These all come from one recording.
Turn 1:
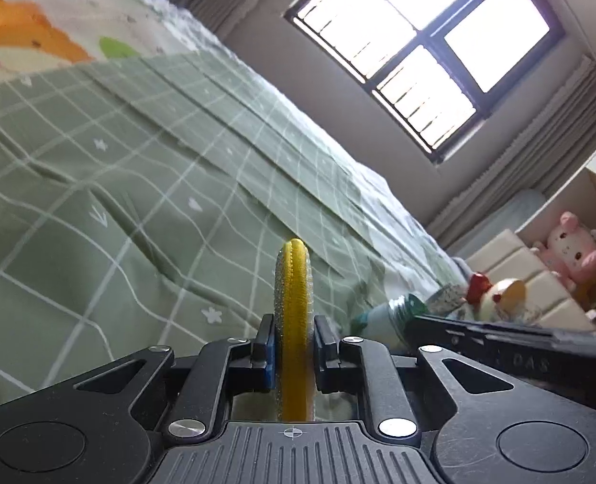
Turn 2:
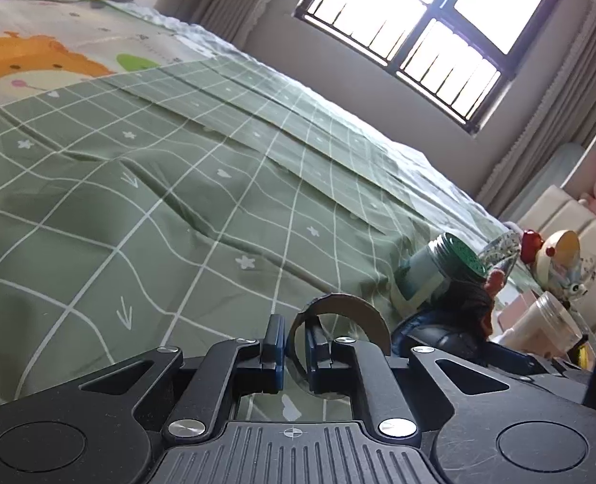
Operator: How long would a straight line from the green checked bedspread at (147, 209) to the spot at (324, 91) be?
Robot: 80.4 inches
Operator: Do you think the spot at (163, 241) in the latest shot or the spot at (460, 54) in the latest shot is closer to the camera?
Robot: the spot at (163, 241) in the latest shot
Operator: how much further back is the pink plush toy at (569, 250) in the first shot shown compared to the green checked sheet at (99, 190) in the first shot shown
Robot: 45.6 inches
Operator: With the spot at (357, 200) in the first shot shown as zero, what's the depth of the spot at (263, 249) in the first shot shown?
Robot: -20.0 inches
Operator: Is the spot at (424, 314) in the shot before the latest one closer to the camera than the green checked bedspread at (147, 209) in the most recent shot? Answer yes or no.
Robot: no
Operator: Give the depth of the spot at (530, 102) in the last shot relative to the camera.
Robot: 74.9 inches
